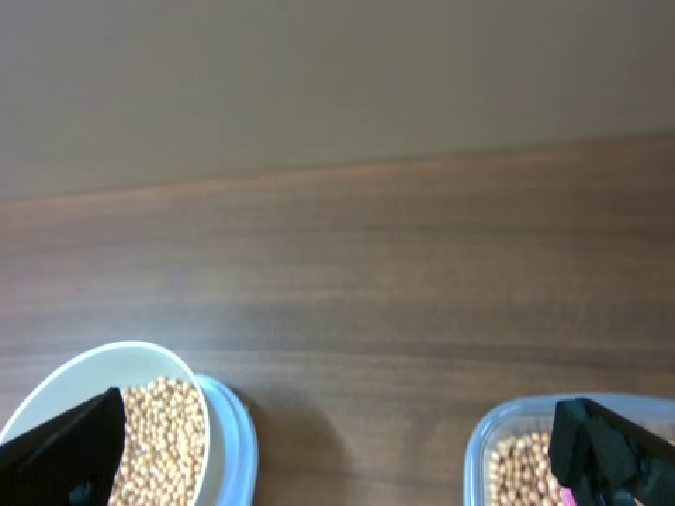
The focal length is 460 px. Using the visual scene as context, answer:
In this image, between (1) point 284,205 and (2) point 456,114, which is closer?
(2) point 456,114

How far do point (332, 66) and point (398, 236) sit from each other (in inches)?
6.93

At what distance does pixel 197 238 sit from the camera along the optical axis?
0.53 meters

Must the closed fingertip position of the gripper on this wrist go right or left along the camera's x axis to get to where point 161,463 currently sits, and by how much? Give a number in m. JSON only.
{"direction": "left", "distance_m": 0.131}

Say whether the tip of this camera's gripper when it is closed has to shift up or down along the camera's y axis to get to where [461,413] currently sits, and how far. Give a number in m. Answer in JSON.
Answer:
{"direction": "down", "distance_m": 0.091}

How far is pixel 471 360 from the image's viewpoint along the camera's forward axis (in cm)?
37.4

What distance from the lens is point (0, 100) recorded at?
50.9 cm

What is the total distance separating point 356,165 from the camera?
1.754 feet

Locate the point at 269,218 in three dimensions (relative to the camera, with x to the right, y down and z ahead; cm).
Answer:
(-7.7, -3.9, 52.2)

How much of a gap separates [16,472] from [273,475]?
331 millimetres

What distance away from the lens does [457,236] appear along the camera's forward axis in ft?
1.46

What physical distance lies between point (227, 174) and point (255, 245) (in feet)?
0.40

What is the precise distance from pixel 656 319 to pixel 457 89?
26.3cm

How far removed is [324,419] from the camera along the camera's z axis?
0.38 m

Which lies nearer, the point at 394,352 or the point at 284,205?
the point at 394,352

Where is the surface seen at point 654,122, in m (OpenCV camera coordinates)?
(0.314, -0.129, 0.442)

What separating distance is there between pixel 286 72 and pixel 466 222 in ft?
0.75

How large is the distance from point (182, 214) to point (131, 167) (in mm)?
95

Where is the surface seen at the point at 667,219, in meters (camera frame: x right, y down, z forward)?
(0.295, -0.030, 0.399)

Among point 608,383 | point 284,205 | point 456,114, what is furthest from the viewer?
point 284,205

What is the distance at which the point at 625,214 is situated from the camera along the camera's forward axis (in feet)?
1.35

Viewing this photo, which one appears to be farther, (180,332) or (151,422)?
(180,332)

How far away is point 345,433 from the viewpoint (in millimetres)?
366

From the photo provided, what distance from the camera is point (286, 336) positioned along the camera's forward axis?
431mm

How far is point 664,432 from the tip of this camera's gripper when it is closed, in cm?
27.2

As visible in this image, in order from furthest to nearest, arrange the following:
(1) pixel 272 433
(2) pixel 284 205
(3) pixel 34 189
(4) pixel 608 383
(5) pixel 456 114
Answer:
(3) pixel 34 189, (2) pixel 284 205, (5) pixel 456 114, (1) pixel 272 433, (4) pixel 608 383

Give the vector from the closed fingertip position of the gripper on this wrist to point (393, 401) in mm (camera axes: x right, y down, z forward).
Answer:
(44, 86, 276)
